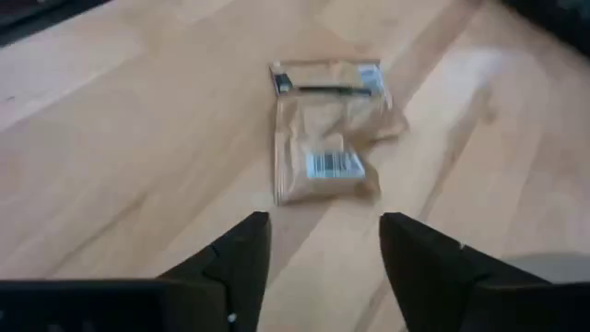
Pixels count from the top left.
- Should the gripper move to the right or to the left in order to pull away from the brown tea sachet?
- Left.
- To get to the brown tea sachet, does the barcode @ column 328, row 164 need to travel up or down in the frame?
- Up.
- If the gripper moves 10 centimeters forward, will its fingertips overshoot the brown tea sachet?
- Yes.
